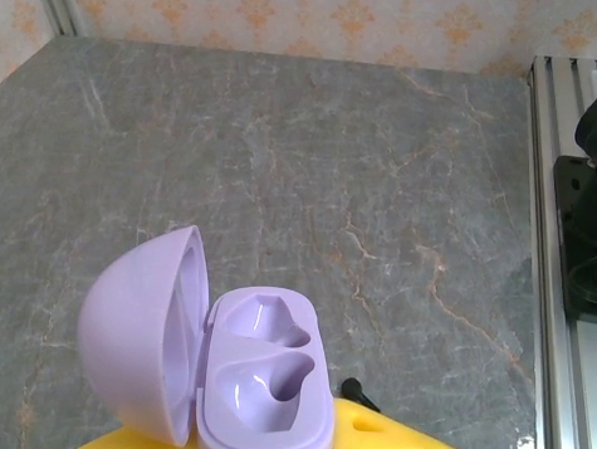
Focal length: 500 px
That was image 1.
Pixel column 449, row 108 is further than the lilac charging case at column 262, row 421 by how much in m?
0.536 meters
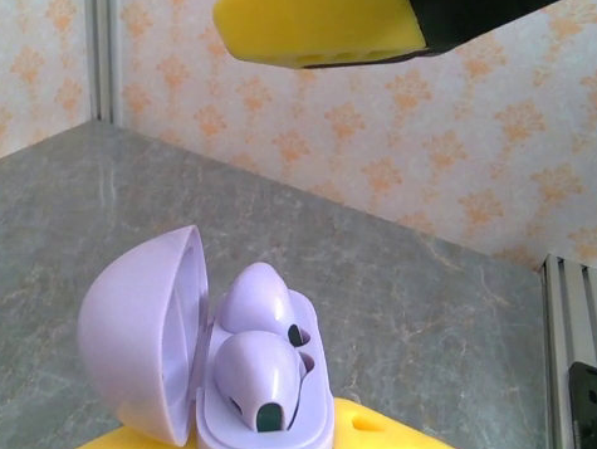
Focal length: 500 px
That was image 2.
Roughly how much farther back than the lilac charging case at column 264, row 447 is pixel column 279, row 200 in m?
0.619 meters
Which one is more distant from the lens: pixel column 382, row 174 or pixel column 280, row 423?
Pixel column 382, row 174
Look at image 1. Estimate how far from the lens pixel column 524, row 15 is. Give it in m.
0.651 meters
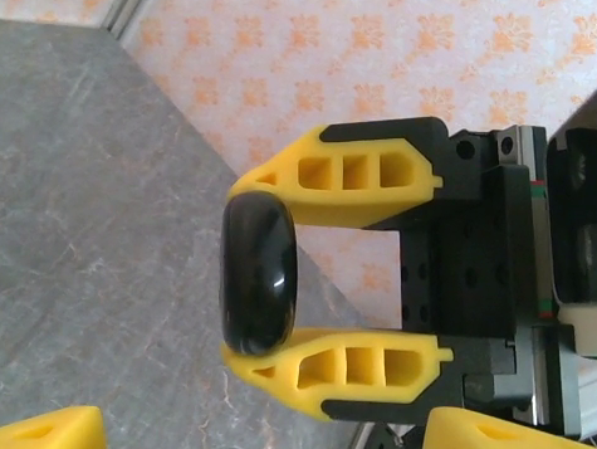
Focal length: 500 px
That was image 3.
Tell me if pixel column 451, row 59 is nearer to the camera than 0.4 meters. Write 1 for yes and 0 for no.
0
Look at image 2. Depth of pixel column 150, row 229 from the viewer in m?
0.569 meters
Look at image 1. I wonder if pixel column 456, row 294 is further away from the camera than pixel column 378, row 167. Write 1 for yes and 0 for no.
0
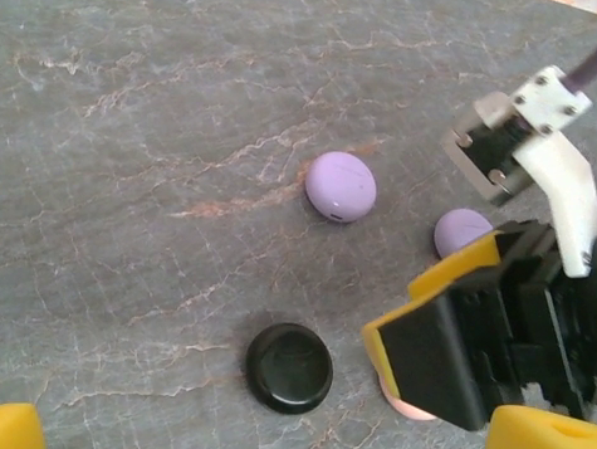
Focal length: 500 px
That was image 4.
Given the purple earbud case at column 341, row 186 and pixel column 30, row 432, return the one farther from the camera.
The purple earbud case at column 341, row 186
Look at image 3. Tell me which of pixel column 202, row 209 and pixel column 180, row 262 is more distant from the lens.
Pixel column 202, row 209
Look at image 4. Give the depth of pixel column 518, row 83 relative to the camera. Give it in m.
0.505 meters
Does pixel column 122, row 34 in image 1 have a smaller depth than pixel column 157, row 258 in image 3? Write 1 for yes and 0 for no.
0
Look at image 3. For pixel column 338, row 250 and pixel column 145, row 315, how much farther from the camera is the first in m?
0.342 meters
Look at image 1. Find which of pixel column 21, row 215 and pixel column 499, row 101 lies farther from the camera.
Pixel column 499, row 101
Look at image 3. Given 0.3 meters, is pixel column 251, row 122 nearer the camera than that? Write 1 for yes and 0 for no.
0
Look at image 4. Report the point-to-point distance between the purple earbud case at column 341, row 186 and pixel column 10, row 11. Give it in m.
0.237 meters
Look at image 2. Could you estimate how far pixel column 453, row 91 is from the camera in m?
0.641 meters
